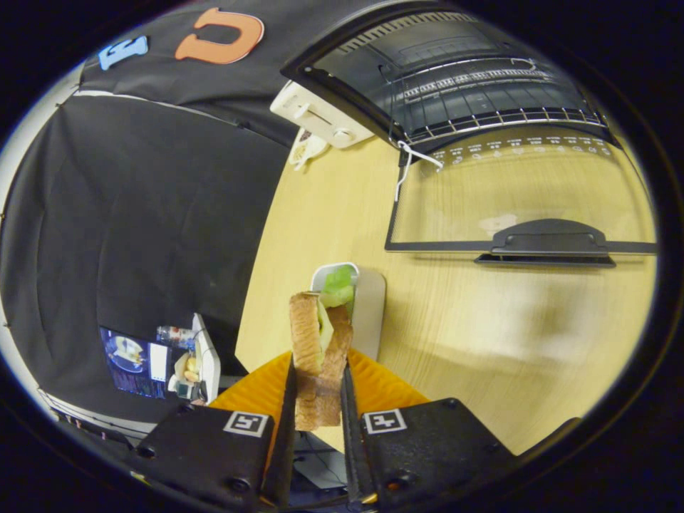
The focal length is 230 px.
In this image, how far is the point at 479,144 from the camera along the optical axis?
0.204 meters

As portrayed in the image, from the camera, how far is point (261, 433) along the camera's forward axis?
0.050 m

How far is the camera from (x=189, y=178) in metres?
0.707

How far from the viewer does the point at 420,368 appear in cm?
20.0

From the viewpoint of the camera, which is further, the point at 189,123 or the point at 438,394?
the point at 189,123

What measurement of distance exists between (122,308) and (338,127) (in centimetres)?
108.4

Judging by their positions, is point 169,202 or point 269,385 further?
point 169,202

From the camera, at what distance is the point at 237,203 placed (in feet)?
2.792

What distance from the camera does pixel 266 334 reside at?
0.441 m

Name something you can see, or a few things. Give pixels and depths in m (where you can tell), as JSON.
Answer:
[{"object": "orange mat", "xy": [380, 389], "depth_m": 0.090}, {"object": "dark handle", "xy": [548, 242]}, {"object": "toaster oven", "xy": [455, 78]}, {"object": "sandwich", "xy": [318, 342], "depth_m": 0.113}, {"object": "white control panel", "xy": [320, 114], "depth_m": 0.278}, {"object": "wooden table", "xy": [462, 328], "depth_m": 0.185}]

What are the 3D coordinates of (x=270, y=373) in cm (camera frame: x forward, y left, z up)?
(10.2, 3.6, -7.0)

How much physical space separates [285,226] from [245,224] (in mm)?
489

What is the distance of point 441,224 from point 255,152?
872 millimetres

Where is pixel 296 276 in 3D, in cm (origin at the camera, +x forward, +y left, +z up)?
(41.2, 8.2, -4.0)

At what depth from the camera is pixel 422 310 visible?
22.2cm

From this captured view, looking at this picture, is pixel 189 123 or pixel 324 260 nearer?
pixel 324 260

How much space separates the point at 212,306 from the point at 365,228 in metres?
0.878

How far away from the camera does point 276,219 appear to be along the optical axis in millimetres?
548
